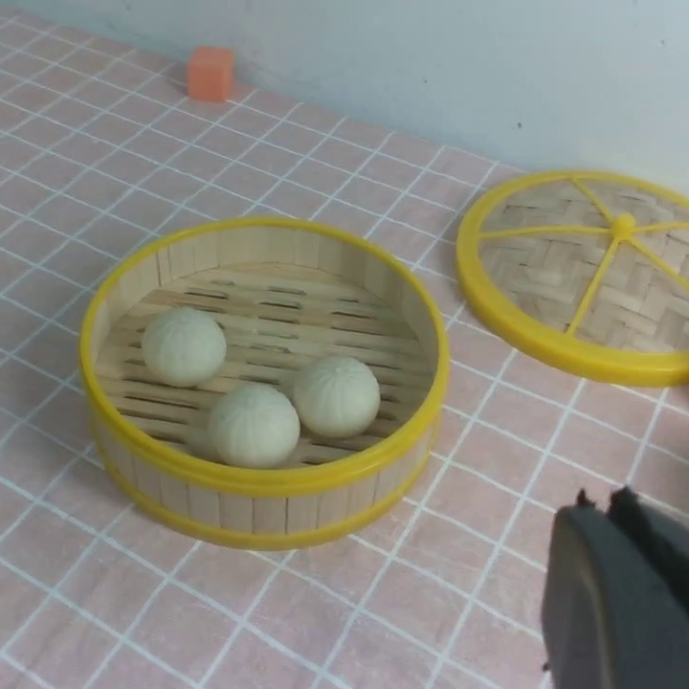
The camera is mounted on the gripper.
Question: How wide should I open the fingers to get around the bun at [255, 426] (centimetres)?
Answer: 5.1

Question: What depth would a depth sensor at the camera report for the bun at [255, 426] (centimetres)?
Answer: 46.1

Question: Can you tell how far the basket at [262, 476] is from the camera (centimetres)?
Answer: 44.5

